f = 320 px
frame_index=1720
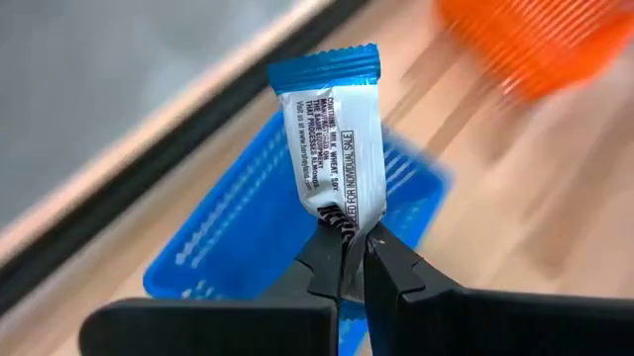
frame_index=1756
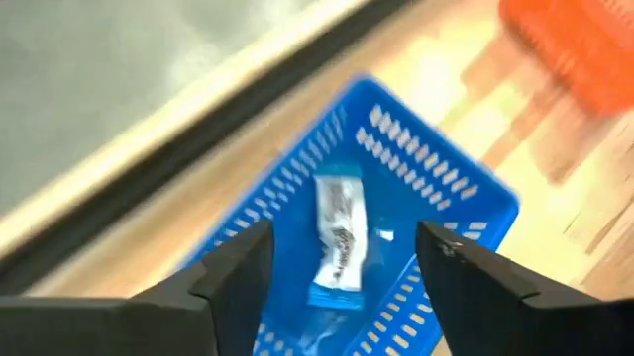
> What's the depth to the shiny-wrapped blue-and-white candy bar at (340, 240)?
0.202 meters from the camera.
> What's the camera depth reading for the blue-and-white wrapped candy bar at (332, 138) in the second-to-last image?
I'd say 0.092 meters.
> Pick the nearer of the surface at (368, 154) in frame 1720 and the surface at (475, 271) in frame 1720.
Pretty sure it's the surface at (368, 154) in frame 1720.
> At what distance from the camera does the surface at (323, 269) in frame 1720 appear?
Looks like 0.070 meters.
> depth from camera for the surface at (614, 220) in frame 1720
The depth is 0.272 meters.
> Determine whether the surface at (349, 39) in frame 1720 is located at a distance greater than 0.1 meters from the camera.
Yes
